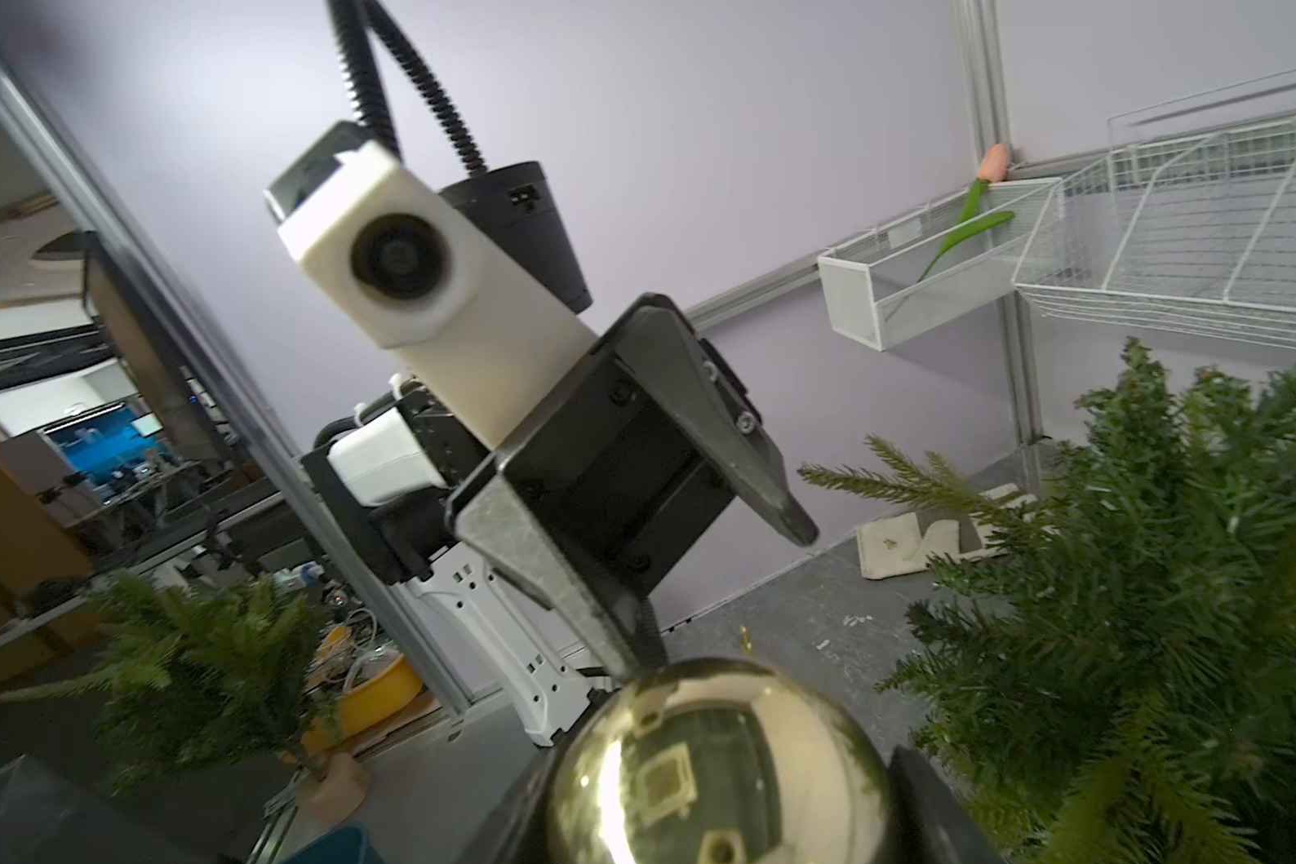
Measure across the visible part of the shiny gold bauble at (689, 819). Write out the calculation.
Actual size ≈ 4.8 cm
Edges: (547, 819), (894, 819)
Size in the image = 894 - 547 = 347 px
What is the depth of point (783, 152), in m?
0.72
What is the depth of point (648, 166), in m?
0.69
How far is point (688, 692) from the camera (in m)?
0.08
